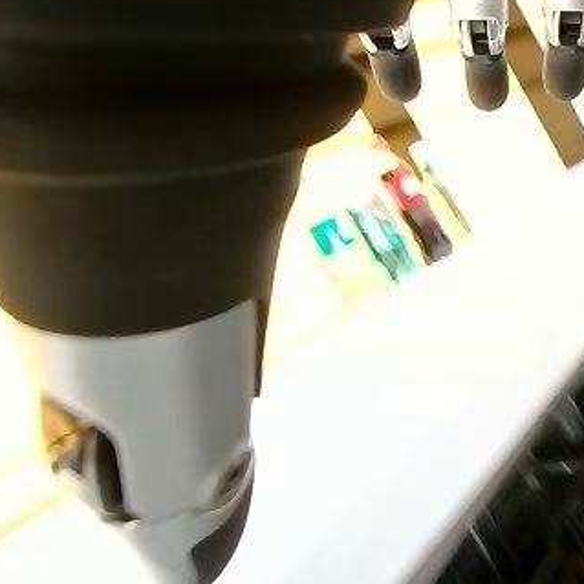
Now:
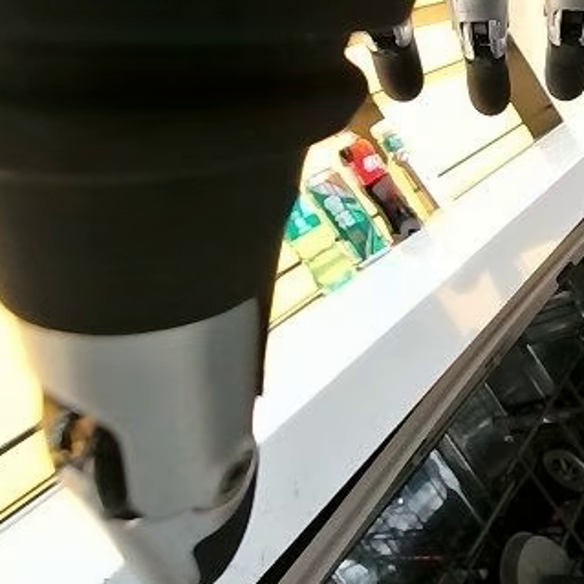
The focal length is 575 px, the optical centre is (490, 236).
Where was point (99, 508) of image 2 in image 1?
on the gripper
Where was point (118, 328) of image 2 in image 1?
on the gripper
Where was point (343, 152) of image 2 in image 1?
[385, 176]
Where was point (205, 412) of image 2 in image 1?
on the gripper
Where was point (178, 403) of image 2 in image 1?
on the gripper
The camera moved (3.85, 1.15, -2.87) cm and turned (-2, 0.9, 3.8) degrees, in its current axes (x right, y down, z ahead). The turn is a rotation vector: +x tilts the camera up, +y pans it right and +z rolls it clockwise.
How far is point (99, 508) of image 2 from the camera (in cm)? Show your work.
In image 1: it moves with the camera, so can't triangulate
Depth by eye ≈ 7.2 cm
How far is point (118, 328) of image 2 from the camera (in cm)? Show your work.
In image 1: it moves with the camera, so can't triangulate
Depth by eye ≈ 6.2 cm
